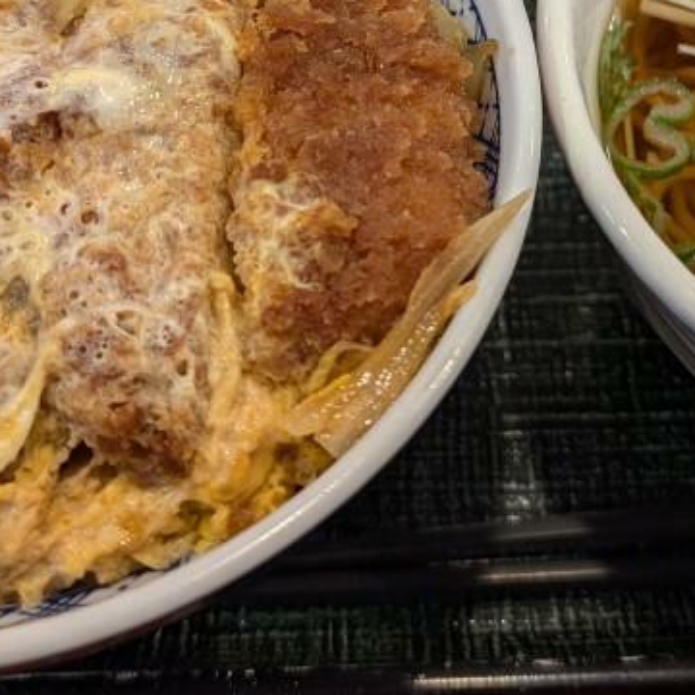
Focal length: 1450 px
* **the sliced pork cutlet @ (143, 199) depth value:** 22.9 centimeters.
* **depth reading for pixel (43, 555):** 21.7 centimeters.
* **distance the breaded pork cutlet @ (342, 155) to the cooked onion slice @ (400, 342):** 3.2 centimeters.
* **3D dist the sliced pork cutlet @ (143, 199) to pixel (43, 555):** 5.6 centimeters.
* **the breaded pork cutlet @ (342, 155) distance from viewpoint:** 23.6 centimeters.
